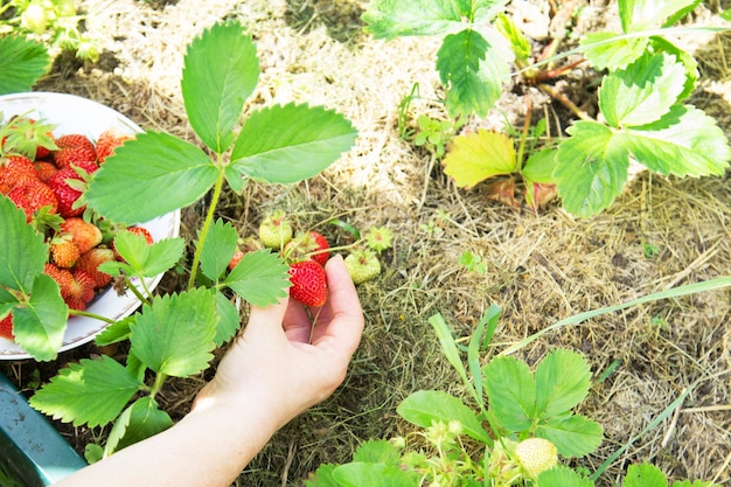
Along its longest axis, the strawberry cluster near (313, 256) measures 10 cm.
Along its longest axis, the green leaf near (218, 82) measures 7 cm.
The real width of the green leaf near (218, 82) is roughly 4 cm.
